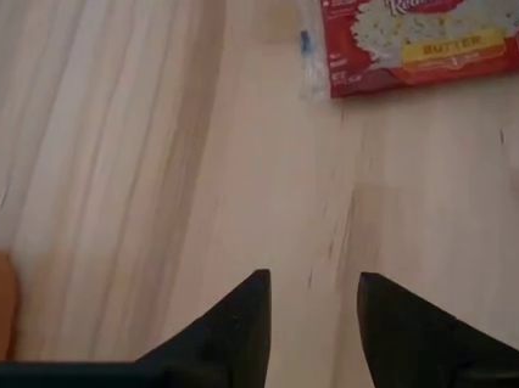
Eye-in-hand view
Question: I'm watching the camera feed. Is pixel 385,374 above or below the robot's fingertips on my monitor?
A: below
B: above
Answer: A

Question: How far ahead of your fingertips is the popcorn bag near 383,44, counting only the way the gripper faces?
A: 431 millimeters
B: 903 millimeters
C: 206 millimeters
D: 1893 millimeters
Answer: C

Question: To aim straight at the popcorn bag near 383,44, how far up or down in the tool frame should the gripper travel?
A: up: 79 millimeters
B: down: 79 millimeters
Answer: A

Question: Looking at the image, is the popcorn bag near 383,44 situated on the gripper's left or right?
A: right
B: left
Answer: A

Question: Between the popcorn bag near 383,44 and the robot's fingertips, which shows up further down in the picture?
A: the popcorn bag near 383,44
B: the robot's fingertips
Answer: B

